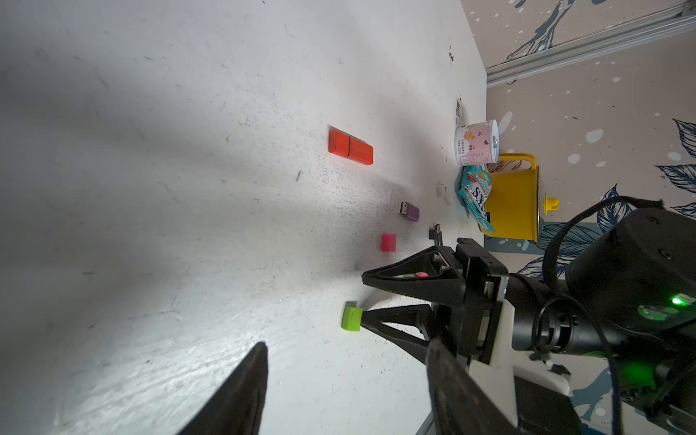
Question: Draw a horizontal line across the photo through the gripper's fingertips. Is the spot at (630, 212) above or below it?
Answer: Above

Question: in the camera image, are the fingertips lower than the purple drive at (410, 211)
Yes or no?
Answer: Yes

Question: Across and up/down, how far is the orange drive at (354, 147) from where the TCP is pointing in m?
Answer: 0.007 m to the right; 0.040 m up

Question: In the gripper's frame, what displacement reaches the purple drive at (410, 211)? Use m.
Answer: 0.079 m to the right; 0.046 m down; 0.206 m forward

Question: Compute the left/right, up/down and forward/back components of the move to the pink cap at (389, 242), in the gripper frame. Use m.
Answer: 0.045 m to the right; 0.054 m down; 0.154 m forward

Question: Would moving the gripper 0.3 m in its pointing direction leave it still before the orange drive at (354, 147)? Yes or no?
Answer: No

